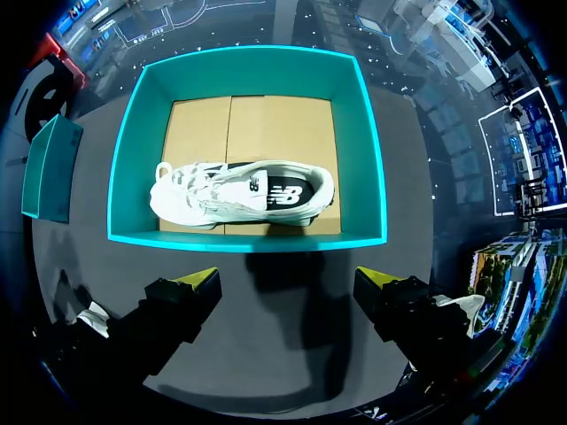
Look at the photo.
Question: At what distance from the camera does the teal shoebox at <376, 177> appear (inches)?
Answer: 8.5 inches.

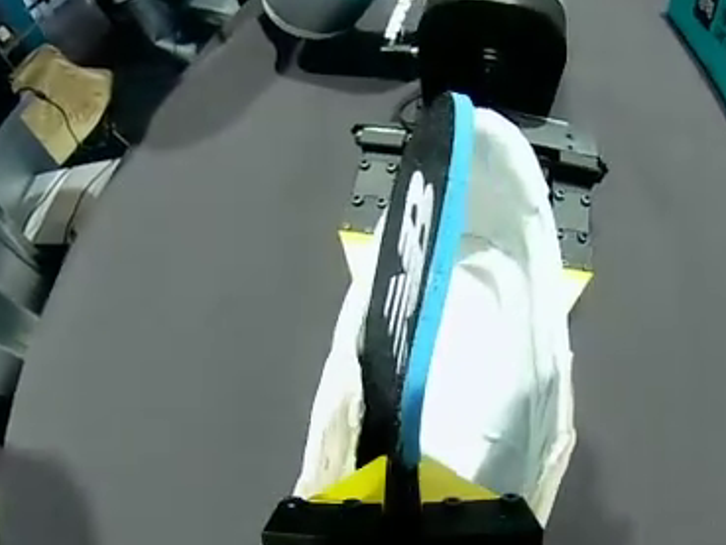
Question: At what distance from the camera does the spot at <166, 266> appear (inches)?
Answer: 11.1 inches.

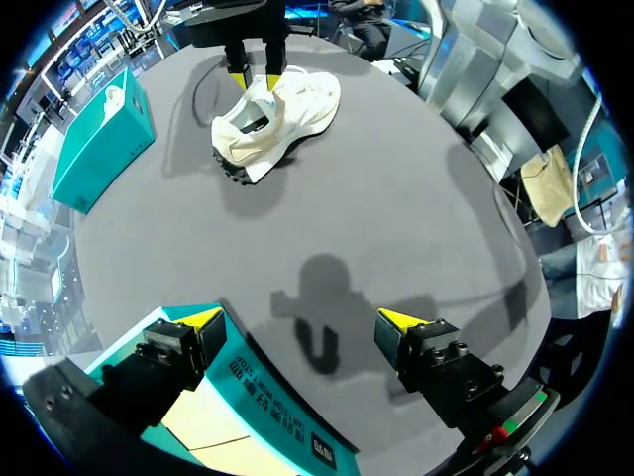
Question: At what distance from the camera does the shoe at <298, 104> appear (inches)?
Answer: 11.1 inches.

